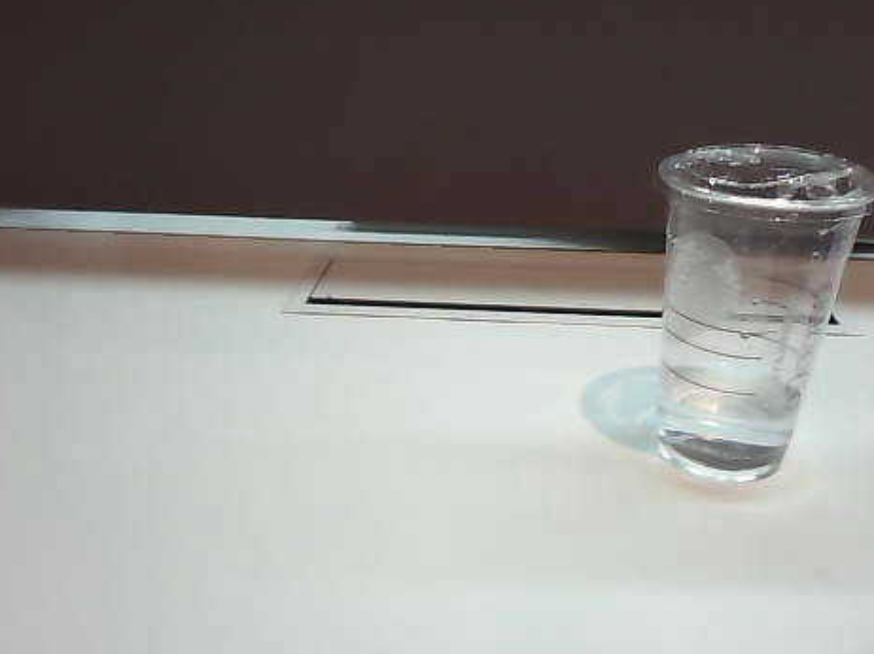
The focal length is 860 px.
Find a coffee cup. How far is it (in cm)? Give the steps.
Location: (755, 312)
Edge pixels: (672, 464), (783, 146)
Apparent size = √((783 − 672)² + (464 − 146)²) = 337 px
Real size ≈ 16.2 cm
Distance from the camera = focal length × real size ÷ apparent size = 860 × 16.2 ÷ 337 = 41.3 cm
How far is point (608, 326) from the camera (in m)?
0.61
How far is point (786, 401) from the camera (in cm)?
41.1
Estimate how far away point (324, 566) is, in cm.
36.9
